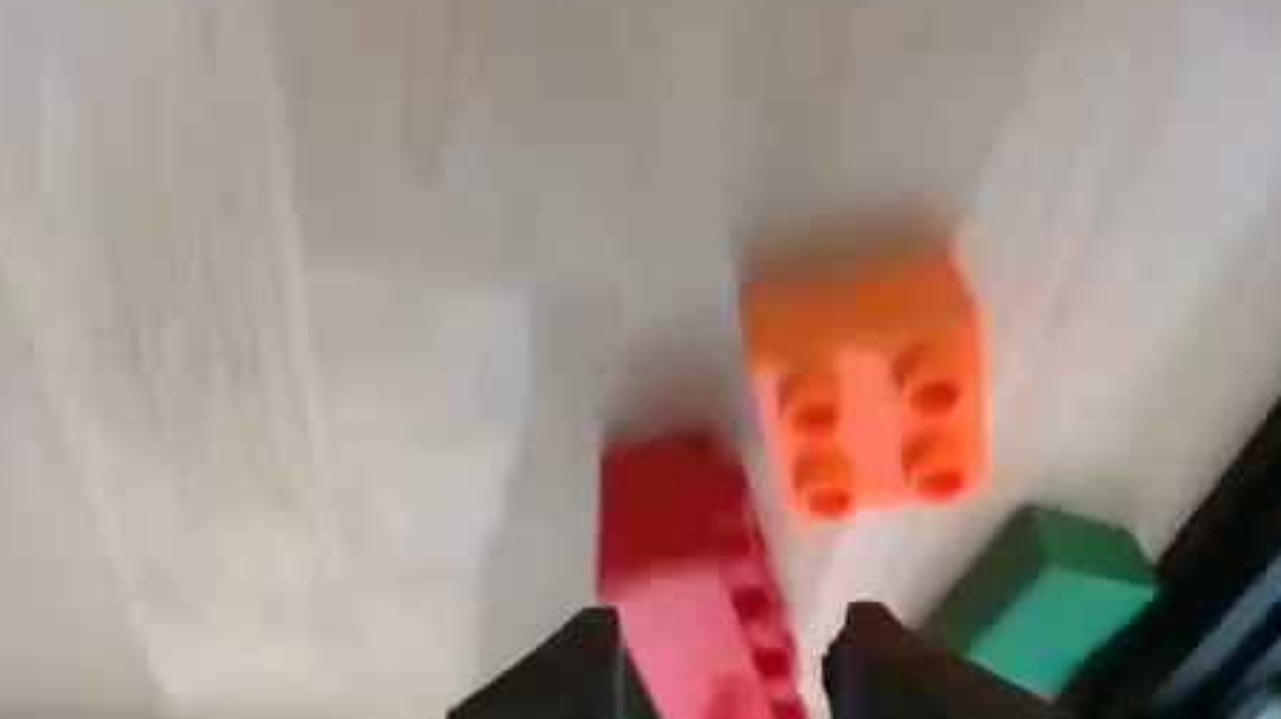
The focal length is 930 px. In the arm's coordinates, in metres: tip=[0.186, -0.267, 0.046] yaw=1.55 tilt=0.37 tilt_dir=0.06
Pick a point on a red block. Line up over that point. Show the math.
Red block: at (689, 586)
Going straight down, the gripper lands at: (683, 373)
Error right in the image ≈ 0.000 m
Error up in the image ≈ -0.020 m
Image right, in the arm's axes = (cos(yaw), sin(yaw)) = (cos(1.55), sin(1.55)) = (0.021, 1.000)
Image up, in the arm's axes = (-sin(yaw), cos(yaw)) = (-1.000, 0.021)
Move = error right · image right + error up · image up = 0.000 · (0.021, 1.000) + (-0.020) · (-1.000, 0.021) = (0.020, 0.000) m
New position = tip + move = (0.186, -0.267) + (0.020, 0.000) = (0.206, -0.267) m
Length of the move = √(0.020² + 0.000²) = 0.02000 m
Lined up to begin with (within 0.02 m)? 0.02000 ≥ 0.02, so no
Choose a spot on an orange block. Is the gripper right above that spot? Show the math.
Orange block: at (860, 335)
Going straight down, the gripper lands at: (683, 373)
Error right in the image ≈ 0.023 m
Error up in the image ≈ 0.017 m
Image right, in the arm's axes = (cos(yaw), sin(yaw)) = (cos(1.55), sin(1.55)) = (0.021, 1.000)
Image up, in the arm's axes = (-sin(yaw), cos(yaw)) = (-1.000, 0.021)
Move = error right · image right + error up · image up = 0.023 · (0.021, 1.000) + 0.017 · (-1.000, 0.021) = (-0.017, 0.023) m
New position = tip + move = (0.186, -0.267) + (-0.017, 0.023) = (0.169, -0.244) m
Length of the move = √((-0.017)² + 0.023²) = 0.029 m
Lined up (within 0.02 m)? 0.029 ≥ 0.02, so no
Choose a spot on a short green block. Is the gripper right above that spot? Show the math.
Short green block: at (1057, 586)
Going straight down, the gripper lands at: (683, 373)
Error right in the image ≈ 0.068 m
Error up in the image ≈ -0.036 m
Image right, in the arm's axes = (cos(yaw), sin(yaw)) = (cos(1.55), sin(1.55)) = (0.021, 1.000)
Image up, in the arm's axes = (-sin(yaw), cos(yaw)) = (-1.000, 0.021)
Move = error right · image right + error up · image up = 0.068 · (0.021, 1.000) + (-0.036) · (-1.000, 0.021) = (0.037, 0.067) m
New position = tip + move = (0.186, -0.267) + (0.037, 0.067) = (0.223, -0.200) m
Length of the move = √(0.037² + 0.067²) = 0.077 m
Lined up (within 0.02 m)? 0.077 ≥ 0.02, so no
